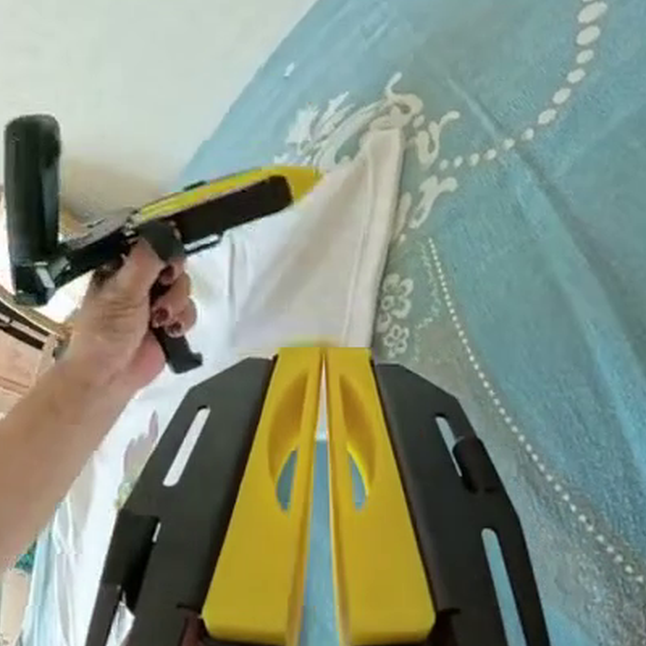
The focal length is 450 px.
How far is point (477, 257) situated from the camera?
0.212 meters

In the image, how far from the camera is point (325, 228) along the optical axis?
0.333 meters

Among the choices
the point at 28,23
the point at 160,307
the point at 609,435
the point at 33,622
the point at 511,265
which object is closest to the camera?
the point at 609,435

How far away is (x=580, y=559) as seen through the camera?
0.123 meters

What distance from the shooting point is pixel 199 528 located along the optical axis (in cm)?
6.9

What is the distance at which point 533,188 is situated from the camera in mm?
198

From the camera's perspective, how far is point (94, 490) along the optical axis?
1.858 feet

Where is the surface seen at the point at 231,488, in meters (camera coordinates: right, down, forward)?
(-0.017, 0.030, 0.077)

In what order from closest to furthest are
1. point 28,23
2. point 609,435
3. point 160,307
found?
point 609,435 < point 160,307 < point 28,23

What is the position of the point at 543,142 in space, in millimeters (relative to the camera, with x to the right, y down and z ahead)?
(109, -91, 203)

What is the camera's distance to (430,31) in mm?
322

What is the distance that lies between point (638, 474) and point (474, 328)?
0.096m

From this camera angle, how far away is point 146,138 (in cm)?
75.2

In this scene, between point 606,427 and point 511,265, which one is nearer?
point 606,427

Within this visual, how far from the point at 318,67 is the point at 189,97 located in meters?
0.327

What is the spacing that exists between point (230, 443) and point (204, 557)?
0.025 m

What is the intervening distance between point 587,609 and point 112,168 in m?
0.931

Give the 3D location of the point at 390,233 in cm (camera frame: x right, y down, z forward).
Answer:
(4.1, -5.6, 27.6)

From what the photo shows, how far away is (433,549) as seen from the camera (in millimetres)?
67

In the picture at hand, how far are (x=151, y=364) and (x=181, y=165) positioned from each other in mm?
620

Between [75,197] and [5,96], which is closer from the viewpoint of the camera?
[5,96]

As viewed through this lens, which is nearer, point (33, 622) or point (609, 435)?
point (609, 435)

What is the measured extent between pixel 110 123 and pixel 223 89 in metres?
0.217
